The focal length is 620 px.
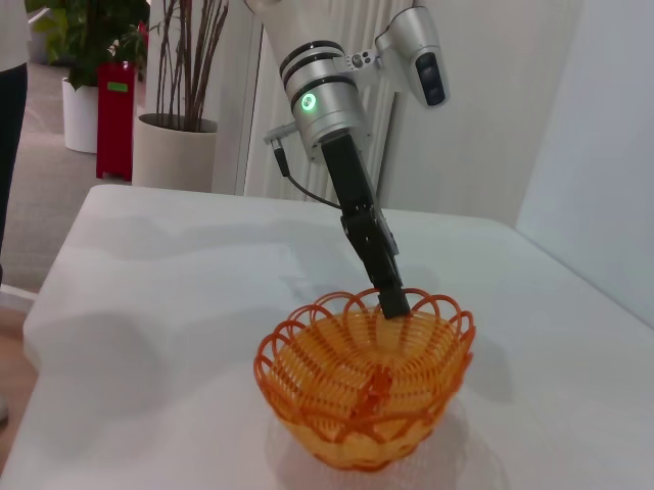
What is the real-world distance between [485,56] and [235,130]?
2.785 ft

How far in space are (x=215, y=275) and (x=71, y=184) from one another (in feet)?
9.29

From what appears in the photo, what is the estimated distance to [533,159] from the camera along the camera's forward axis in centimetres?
93.0

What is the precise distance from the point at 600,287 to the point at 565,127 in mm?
235

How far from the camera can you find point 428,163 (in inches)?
64.42

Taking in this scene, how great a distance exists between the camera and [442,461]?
401 millimetres

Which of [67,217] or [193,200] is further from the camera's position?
[67,217]

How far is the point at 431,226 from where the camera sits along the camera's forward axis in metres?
0.90

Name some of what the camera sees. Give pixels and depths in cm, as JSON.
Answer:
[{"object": "red bin", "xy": [115, 113], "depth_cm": 330.4}, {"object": "basket", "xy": [358, 392], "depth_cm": 41.3}]

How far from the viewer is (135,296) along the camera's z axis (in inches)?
21.70

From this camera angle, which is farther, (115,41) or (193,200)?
(115,41)

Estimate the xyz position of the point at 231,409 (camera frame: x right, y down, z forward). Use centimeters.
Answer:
(-6.9, 11.0, 41.8)

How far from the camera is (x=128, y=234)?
0.69 m

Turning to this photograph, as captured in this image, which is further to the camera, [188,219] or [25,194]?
[25,194]

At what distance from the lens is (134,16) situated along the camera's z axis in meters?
3.19

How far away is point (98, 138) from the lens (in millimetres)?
3348

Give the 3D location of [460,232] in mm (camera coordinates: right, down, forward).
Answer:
(182, -21, 891)

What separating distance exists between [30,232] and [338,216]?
6.779 ft
